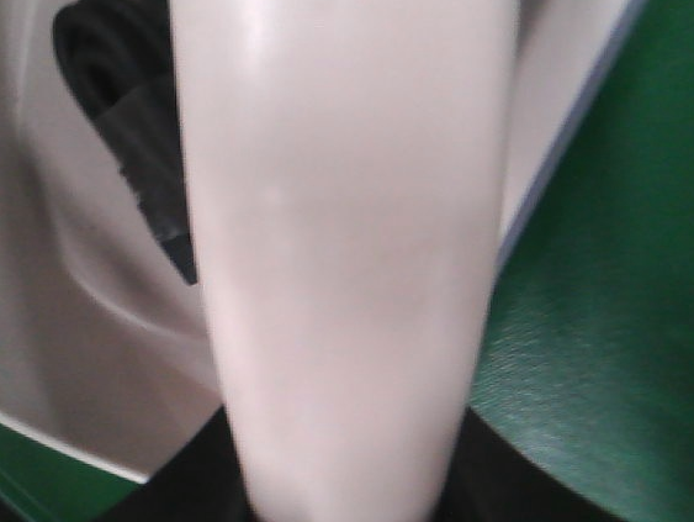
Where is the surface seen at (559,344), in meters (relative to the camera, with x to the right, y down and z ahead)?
(0.064, 0.025, 0.188)

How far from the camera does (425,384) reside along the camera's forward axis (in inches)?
3.17

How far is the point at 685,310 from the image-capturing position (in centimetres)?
17.7

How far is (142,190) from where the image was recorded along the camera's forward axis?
6.18 inches

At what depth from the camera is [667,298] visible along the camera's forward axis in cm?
17.7

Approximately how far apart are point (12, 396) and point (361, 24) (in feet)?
0.444

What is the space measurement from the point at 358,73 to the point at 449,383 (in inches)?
1.64

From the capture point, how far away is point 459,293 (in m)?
0.080

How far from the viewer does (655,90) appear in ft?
0.536

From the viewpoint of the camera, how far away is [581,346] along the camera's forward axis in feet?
0.612

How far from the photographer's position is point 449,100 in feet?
0.243

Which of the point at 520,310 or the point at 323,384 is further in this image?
the point at 520,310

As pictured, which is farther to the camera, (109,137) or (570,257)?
(570,257)

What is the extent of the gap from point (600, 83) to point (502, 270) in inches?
2.50

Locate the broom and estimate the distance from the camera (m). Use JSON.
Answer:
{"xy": [347, 253], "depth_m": 0.075}

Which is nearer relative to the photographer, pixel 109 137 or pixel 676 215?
pixel 109 137

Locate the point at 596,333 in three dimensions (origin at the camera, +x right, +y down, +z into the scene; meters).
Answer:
(0.074, 0.022, 0.185)

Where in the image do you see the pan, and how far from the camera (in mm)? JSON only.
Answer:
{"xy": [14, 216], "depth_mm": 172}

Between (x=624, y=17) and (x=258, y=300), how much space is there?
134mm
